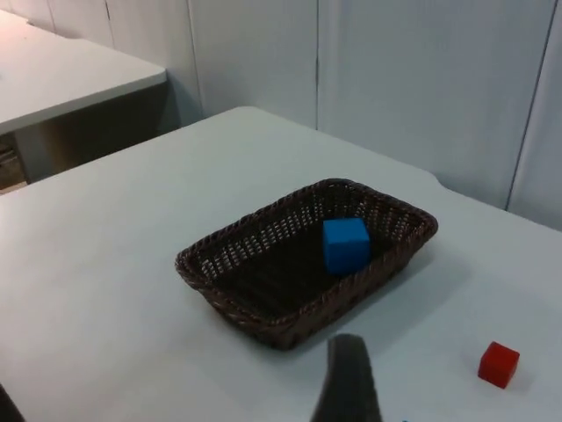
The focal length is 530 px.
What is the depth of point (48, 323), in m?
0.639
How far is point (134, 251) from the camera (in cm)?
75.3
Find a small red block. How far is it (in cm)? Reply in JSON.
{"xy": [499, 364], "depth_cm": 53.5}
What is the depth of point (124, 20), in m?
1.407
